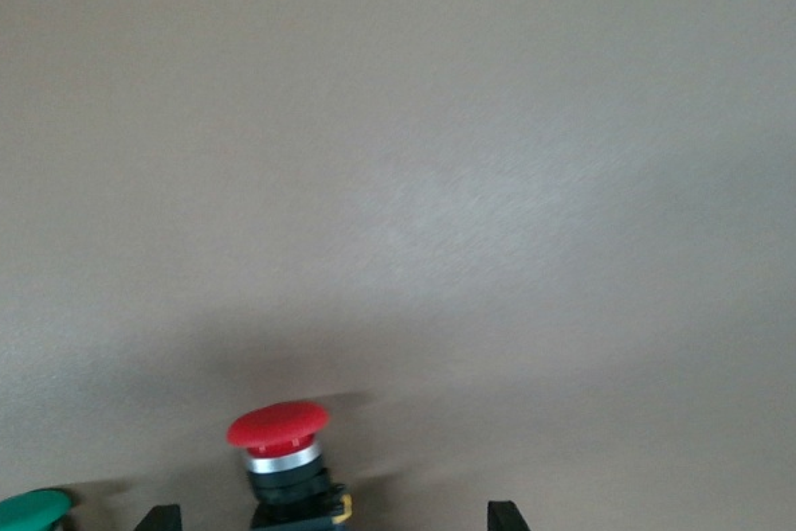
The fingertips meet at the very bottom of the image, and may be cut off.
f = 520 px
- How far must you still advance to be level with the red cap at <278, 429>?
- About 3.2 cm.
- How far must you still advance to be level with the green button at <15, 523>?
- About 3.2 cm.
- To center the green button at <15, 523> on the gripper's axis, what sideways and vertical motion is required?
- 12.4 cm to the left; 2.0 cm down.
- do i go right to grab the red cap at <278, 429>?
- No.
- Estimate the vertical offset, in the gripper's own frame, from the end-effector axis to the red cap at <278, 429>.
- 1.7 cm up.
